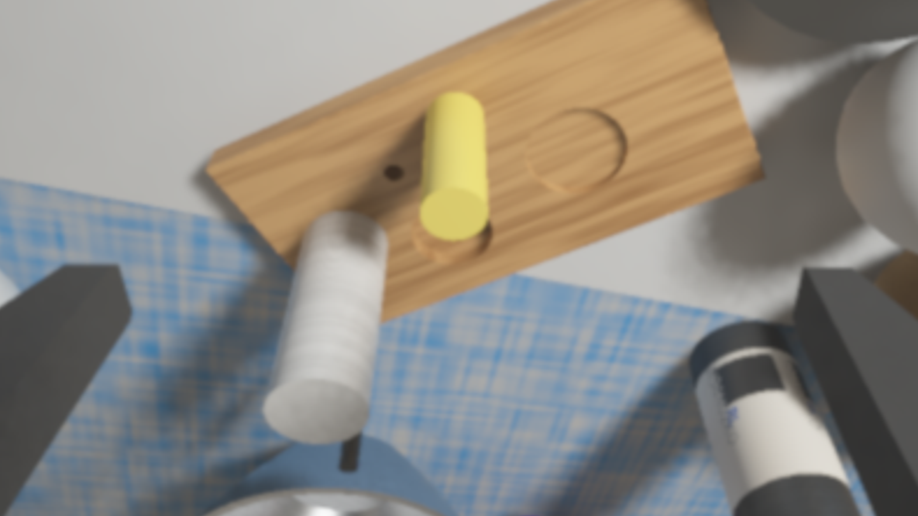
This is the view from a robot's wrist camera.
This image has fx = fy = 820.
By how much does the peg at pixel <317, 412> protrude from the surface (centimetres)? 7.0 cm
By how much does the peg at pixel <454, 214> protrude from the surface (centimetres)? 4.7 cm
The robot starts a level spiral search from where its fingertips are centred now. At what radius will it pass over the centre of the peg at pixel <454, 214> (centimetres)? 4.4 cm
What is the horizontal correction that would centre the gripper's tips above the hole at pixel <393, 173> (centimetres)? 6.9 cm
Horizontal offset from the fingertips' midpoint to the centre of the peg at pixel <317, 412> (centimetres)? 10.2 cm
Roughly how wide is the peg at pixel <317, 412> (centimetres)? 2.8 cm
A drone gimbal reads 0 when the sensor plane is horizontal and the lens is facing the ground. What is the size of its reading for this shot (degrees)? 42 degrees
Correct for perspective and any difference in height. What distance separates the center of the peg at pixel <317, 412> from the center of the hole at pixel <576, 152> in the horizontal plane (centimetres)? 8.4 cm
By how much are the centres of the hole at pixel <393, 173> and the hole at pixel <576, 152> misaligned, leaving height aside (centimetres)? 5.9 cm
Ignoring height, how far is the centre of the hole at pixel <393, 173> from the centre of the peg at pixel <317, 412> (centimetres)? 3.4 cm
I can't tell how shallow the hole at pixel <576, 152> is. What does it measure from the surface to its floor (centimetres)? 0.3 cm
